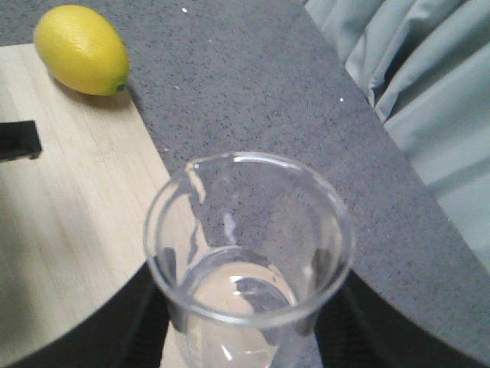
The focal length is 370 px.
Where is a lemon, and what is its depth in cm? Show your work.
Pixel: (80, 49)
Endpoints: (50, 73), (115, 30)
Apparent size = √((115 - 50)² + (73 - 30)²) = 78 px
True size ≈ 6.4 cm
Distance = focal length · true size / apparent size = 370 · 6.4 / 78 = 30.4 cm
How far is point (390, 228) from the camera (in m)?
0.452
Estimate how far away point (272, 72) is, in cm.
49.4
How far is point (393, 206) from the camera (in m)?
0.470
